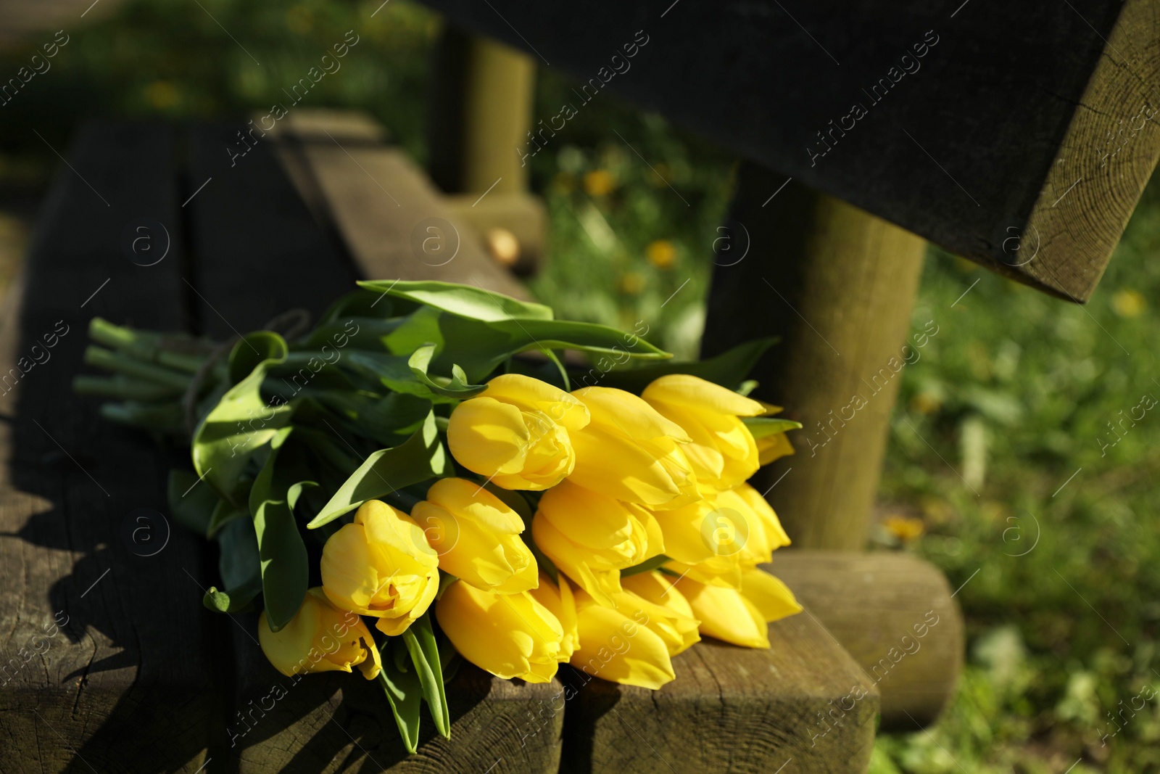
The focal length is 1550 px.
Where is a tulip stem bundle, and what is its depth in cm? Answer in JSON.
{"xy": [463, 490], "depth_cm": 63.7}
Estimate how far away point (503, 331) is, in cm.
69.4
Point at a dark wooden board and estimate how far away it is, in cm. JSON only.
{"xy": [254, 238], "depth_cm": 117.8}
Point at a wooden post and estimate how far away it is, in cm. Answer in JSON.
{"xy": [821, 342], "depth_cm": 89.1}
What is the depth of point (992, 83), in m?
0.701
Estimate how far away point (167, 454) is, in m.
0.834
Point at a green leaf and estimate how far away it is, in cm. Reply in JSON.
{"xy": [508, 340], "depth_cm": 69.3}
